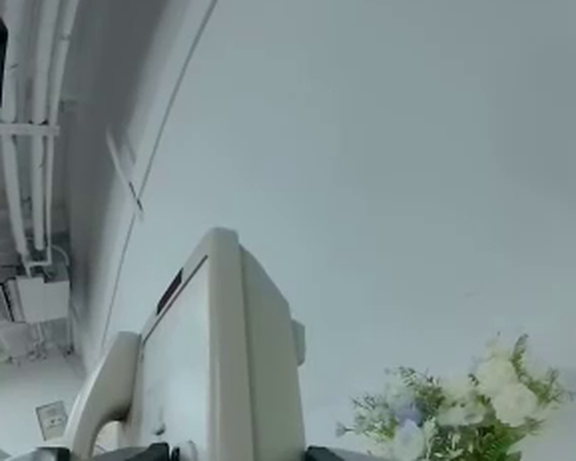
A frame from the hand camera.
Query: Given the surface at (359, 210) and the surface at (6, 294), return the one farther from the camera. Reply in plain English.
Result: Given the surface at (359, 210) and the surface at (6, 294), the farther one from the lens is the surface at (6, 294).
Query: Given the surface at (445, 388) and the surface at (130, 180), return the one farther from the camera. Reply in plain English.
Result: Given the surface at (445, 388) and the surface at (130, 180), the farther one from the lens is the surface at (130, 180).
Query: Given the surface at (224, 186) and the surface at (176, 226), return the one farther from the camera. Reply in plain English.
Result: Given the surface at (224, 186) and the surface at (176, 226), the farther one from the lens is the surface at (176, 226).
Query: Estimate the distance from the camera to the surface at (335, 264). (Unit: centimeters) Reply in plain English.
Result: The surface at (335, 264) has a depth from the camera of 60.4 cm.
